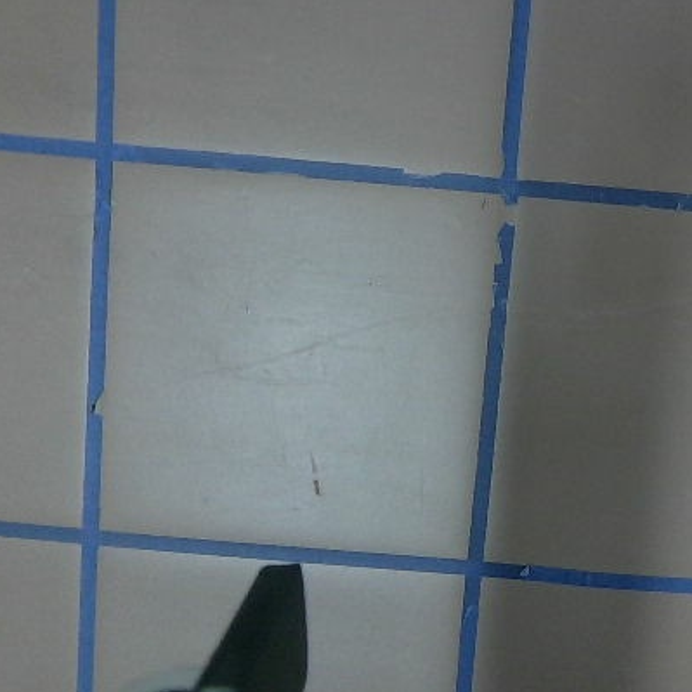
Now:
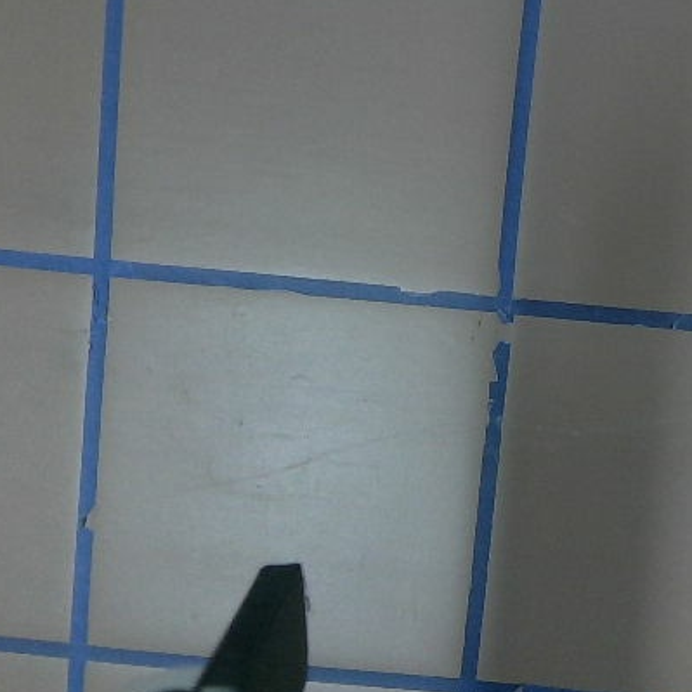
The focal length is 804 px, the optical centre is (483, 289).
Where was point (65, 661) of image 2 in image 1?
[77, 547]
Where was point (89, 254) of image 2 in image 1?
[90, 137]
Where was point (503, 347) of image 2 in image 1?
[508, 229]
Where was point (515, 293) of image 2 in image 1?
[519, 175]
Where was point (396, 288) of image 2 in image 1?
[399, 170]
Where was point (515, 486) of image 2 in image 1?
[521, 369]
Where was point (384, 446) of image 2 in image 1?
[389, 330]
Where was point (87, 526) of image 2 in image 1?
[96, 412]
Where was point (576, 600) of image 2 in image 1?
[581, 482]
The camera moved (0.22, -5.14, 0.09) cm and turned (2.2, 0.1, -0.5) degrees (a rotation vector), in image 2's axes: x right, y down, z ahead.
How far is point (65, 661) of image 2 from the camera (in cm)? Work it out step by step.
Same point in image 1: (77, 547)
Lens distortion: small
Without the rotation = (77, 547) rotated by (-2.2, -0.1, 0.5) degrees = (67, 578)
Disparity in y = 578 - 661 = -83 px
Pixels from centre = 578 - 289 = 289 px
Depth = (focal length × move down - pixels from centre × move ahead) / disparity = (804 × (-5.14) - 289 × 0.09) / (-83) = (-4132.56 - 26.01) / (-83) = -4158.57 / (-83) = 50.1 cm
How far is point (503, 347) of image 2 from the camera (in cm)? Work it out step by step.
Same point in image 1: (508, 229)
Lens distortion: small
Without the rotation = (508, 229) rotated by (-2.2, -0.1, 0.5) degrees = (507, 260)
Disparity in y = 260 - 347 = -87 px
Pixels from centre = 260 - 289 = -29 px
Depth = (focal length × move down - pixels from centre × move ahead) / disparity = (804 × (-5.14) - (-29) × 0.09) / (-87) = (-4132.56 - (-2.61)) / (-87) = -4129.95 / (-87) = 47.5 cm
